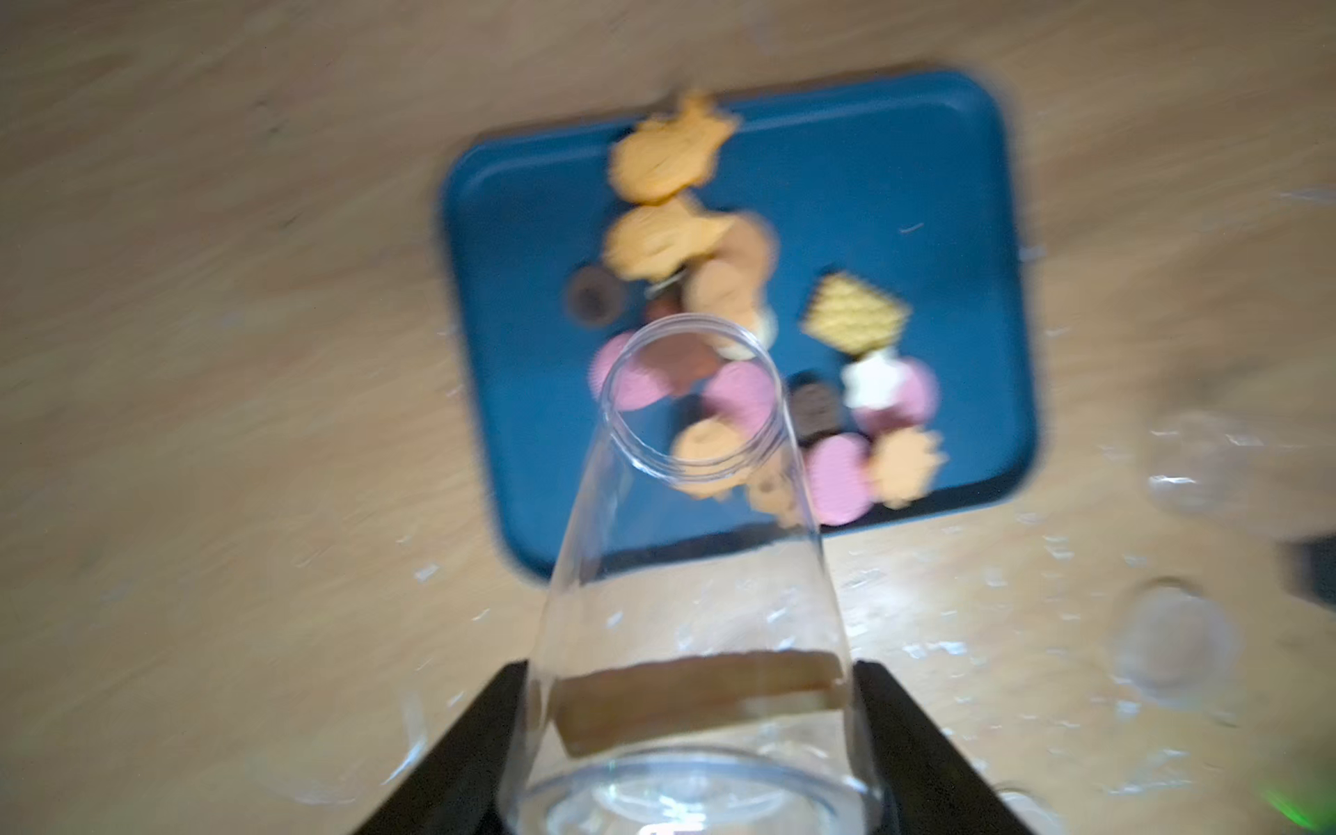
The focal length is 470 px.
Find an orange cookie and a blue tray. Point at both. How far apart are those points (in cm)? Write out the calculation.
Orange cookie: at (907, 459), depth ≈ 25.5 cm
Blue tray: at (870, 166), depth ≈ 25.7 cm
Offset in the image plane ≈ 15.2 cm
Depth offset = 25.7 − 25.5 = 0.2 cm
Total distance = √(offset in the image plane² + depth offset²) = √(15.2² + 0.2²) = 15.2 cm
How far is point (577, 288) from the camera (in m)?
0.248
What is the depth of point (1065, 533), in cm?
28.2
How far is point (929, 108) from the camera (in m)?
0.257
